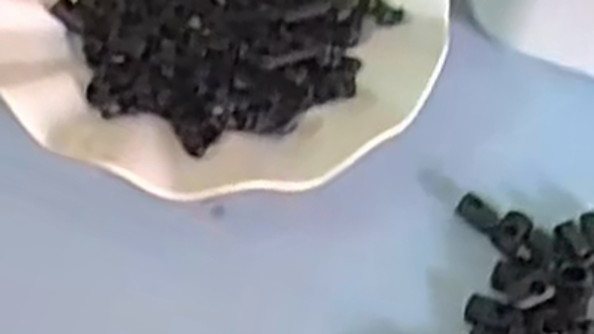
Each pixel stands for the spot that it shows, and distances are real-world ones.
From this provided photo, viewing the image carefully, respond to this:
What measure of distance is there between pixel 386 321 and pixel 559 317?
5.9 centimetres

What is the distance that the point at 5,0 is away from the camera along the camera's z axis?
1.396 feet

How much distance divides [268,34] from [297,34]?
11 millimetres

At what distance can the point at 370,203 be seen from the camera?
0.420 meters

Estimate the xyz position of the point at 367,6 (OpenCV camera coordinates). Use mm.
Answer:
(27, -63, 451)

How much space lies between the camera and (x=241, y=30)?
0.440 metres

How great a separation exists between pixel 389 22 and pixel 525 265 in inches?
4.27

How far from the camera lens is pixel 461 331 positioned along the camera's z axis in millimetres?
397

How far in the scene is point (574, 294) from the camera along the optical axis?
1.322ft

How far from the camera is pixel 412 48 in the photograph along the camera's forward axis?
0.441 metres

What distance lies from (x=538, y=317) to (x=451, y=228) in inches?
1.70

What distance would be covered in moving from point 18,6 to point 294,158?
121 millimetres

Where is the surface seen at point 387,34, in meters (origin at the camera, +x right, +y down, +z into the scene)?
(0.035, -0.051, 0.445)

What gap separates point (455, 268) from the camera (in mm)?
410

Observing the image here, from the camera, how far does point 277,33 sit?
43.9 cm

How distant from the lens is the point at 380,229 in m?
0.415

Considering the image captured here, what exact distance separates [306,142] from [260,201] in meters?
0.027

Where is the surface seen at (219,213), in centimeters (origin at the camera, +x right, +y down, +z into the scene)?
(-2.8, 1.7, 41.1)
